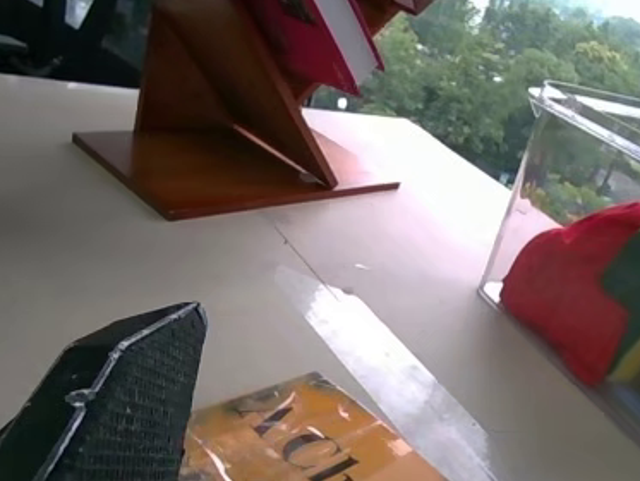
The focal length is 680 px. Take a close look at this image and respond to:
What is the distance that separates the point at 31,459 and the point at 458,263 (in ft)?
1.662

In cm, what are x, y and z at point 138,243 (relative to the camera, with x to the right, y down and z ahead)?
(-12.1, 0.2, 46.3)

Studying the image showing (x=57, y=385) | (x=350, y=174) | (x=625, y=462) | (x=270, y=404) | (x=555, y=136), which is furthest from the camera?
(x=350, y=174)

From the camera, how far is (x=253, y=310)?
1.388 ft

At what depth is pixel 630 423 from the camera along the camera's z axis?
15.54 inches

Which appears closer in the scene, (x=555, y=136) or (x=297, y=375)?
(x=297, y=375)

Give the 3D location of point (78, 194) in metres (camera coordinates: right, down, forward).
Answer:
(-0.174, -0.033, 0.503)

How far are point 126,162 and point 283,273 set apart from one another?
175mm

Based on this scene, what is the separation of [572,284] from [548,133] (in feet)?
0.352

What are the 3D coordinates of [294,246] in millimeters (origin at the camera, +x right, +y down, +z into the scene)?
(-19, 5, 510)

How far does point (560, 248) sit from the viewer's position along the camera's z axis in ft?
1.467

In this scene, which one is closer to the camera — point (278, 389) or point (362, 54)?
point (278, 389)

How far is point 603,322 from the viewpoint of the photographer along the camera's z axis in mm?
415

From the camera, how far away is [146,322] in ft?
0.302

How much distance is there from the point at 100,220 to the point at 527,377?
1.003ft

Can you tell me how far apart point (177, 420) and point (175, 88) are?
1.896 ft

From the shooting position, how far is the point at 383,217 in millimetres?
601

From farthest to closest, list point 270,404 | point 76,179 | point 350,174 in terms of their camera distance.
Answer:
point 350,174, point 76,179, point 270,404

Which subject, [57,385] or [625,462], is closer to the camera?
[57,385]

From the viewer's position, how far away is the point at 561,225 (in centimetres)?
45.5

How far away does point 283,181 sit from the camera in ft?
1.967

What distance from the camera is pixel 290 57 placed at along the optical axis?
20.34 inches

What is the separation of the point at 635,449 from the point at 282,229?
293mm
